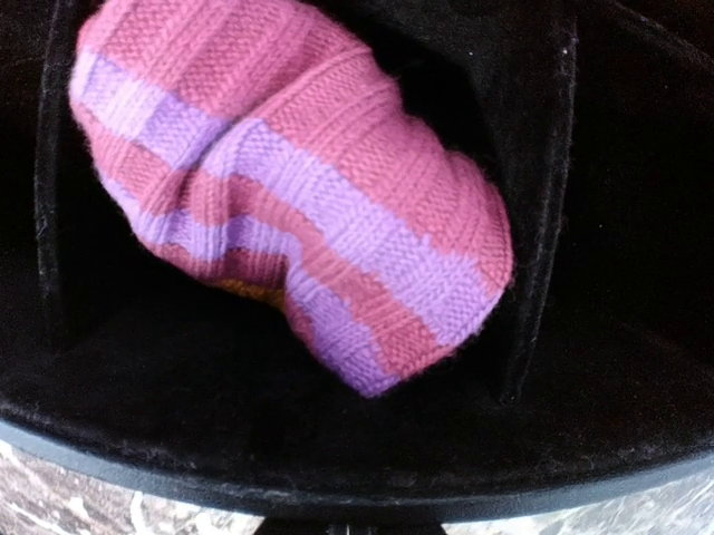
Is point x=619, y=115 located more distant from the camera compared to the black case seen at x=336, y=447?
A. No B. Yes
B.
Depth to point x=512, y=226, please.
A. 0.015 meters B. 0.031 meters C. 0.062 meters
C.
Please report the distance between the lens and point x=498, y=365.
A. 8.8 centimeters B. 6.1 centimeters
B.
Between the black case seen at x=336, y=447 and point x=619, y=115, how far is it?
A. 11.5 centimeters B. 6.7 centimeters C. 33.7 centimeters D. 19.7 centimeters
A.
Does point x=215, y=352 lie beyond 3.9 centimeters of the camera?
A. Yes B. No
A.
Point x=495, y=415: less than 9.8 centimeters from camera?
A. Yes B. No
A.
